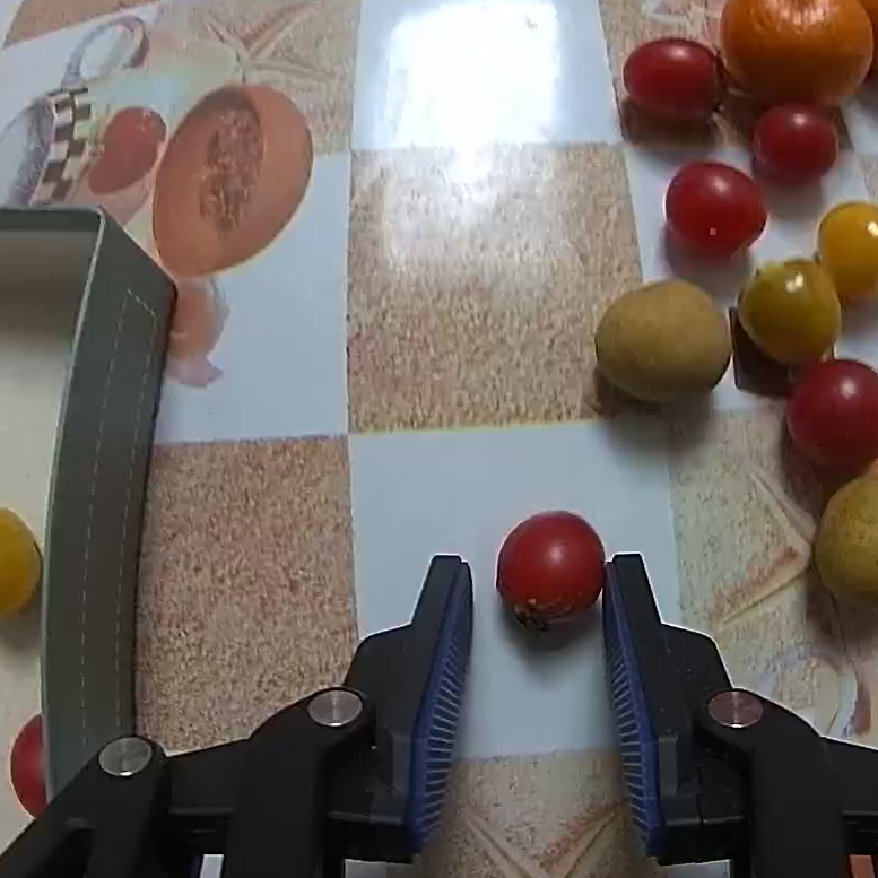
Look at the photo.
Suppose the arm on whichever side of the frame is closer handles the tan round fruit located at column 872, row 545. Is that the left-side arm?
no
To carry the tan round fruit located at column 872, row 545 over to the red cherry tomato located at column 715, row 214, should the arm head toward the right side of the frame?
no
Is there more horizontal room between the red cherry tomato located at column 715, row 214 and the left edge of the photo than between it and the right edge?
yes
Turn the image a quarter turn anticlockwise: which of the tan round fruit located at column 872, row 545 or the red cherry tomato located at column 715, row 214 is then nearer the right-hand edge?
the tan round fruit
